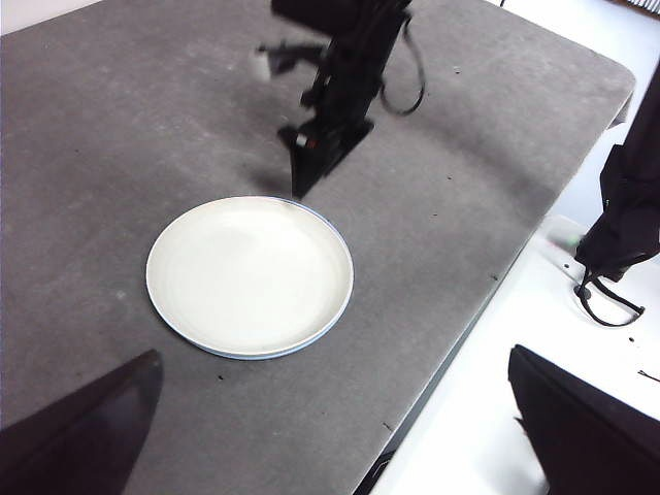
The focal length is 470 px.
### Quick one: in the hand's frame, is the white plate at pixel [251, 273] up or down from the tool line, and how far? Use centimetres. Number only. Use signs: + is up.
-13.1

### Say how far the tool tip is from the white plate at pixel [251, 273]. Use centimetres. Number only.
39.0

